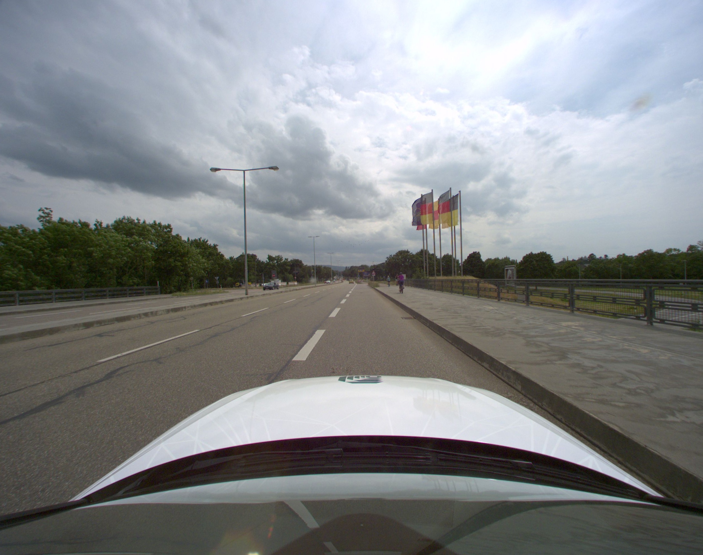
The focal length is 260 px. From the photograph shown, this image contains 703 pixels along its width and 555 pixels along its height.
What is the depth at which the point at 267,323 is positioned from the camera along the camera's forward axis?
29.9ft

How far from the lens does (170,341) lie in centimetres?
653

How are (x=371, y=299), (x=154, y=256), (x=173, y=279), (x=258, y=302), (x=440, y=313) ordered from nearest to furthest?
(x=440, y=313) → (x=258, y=302) → (x=371, y=299) → (x=154, y=256) → (x=173, y=279)

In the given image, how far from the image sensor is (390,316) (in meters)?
10.5

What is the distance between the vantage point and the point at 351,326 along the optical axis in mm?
8565

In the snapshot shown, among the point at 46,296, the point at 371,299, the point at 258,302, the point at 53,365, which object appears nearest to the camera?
the point at 53,365

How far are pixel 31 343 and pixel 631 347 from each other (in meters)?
12.9

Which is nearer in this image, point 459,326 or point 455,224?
point 459,326

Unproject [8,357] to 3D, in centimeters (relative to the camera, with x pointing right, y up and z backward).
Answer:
(-699, -162, -528)

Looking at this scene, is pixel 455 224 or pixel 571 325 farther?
pixel 455 224

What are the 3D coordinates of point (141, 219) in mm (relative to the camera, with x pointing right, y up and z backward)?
(-28129, 7245, -34492)

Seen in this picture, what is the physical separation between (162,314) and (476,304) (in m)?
13.7

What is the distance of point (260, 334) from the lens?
736 cm

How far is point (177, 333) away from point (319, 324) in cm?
410

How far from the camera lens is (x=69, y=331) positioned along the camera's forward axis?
7.58m

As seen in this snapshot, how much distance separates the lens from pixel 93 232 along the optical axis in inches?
1050

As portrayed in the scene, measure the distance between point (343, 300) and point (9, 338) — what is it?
562 inches

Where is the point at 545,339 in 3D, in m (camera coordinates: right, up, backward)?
(3.86, -1.27, -5.36)

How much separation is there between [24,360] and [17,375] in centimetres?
116

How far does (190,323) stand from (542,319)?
11092mm

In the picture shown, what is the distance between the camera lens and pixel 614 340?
504 centimetres

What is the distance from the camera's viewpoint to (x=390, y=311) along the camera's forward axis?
12028 millimetres
